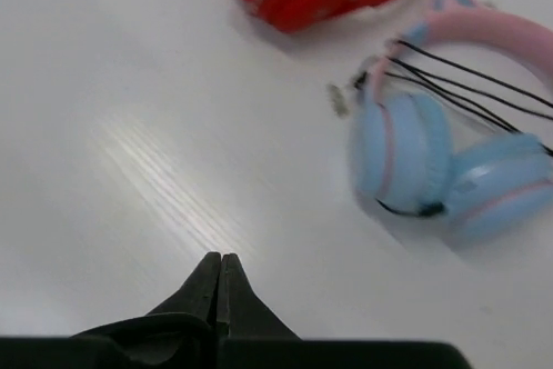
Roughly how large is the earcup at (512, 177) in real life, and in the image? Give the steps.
Actual size ≈ 7.7 cm
Edge pixels: (446, 206), (552, 161)
Apparent size = sqrt((552 - 446)^2 + (206 - 161)^2) = 115 px
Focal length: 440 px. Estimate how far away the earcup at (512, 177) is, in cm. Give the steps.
Depth = focal length * actual size / apparent size = 440 * 7.7 / 115 = 29.5 cm
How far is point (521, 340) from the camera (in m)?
0.327
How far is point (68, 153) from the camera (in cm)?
36.9
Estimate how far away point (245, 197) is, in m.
0.356
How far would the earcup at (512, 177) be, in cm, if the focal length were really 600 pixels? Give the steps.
Depth = focal length * actual size / apparent size = 600 * 7.7 / 115 = 40.2 cm
